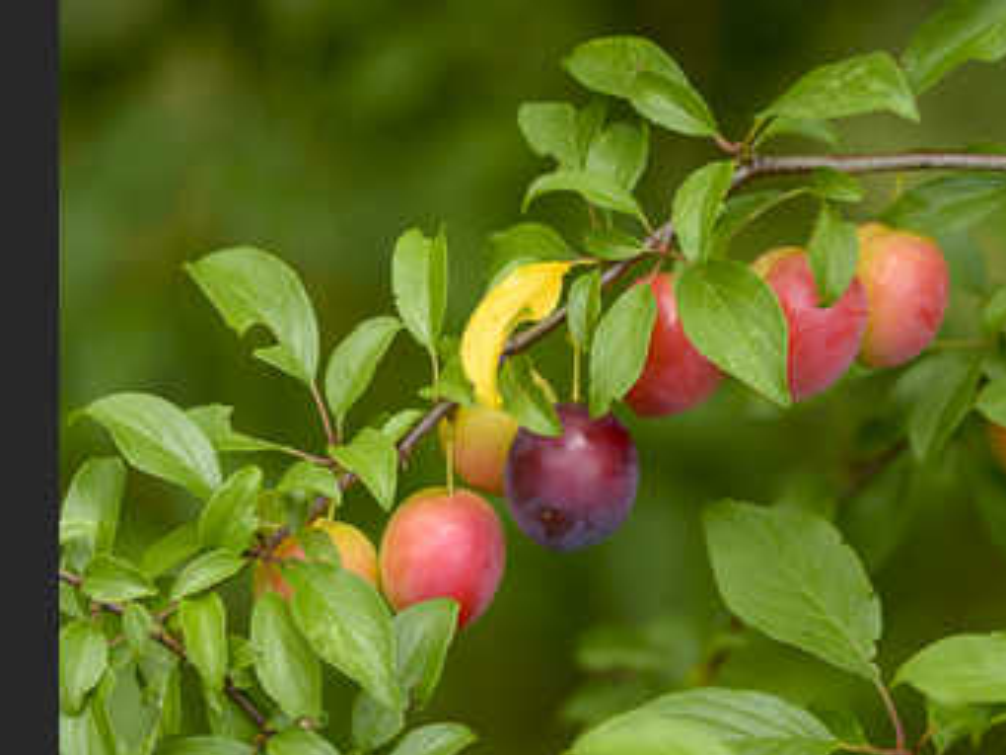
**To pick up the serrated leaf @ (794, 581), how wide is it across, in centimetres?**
2.9 centimetres

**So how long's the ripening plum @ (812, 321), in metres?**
0.033 metres

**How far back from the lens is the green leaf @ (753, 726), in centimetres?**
49.9 centimetres

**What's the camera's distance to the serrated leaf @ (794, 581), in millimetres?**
533 millimetres

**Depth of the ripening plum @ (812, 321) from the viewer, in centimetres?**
53.3 centimetres

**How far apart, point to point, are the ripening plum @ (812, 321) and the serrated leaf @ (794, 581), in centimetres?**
5.9 centimetres

